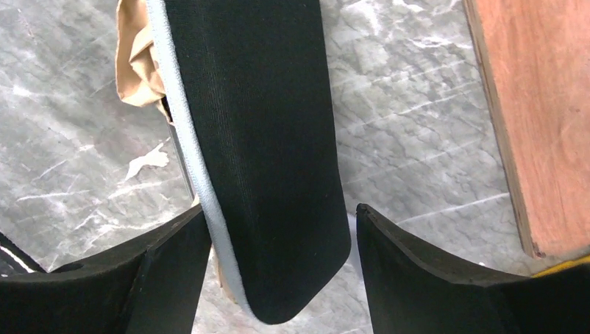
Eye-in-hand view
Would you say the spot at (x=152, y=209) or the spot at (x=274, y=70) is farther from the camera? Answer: The spot at (x=152, y=209)
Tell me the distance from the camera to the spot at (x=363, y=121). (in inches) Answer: 8.0 in
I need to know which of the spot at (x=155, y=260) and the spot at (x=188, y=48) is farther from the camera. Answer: The spot at (x=188, y=48)
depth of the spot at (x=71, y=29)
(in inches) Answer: 7.6 in
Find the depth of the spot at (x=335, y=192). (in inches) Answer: 7.5 in
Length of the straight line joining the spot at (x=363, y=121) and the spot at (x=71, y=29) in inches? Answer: 7.4 in
